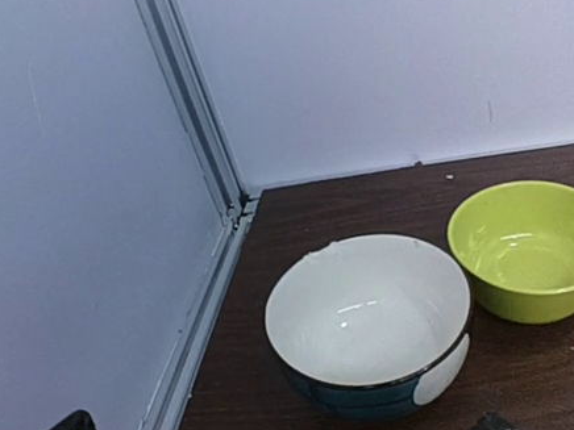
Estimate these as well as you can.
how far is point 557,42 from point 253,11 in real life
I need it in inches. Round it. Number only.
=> 13
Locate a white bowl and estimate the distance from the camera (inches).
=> 367,313, 11 in
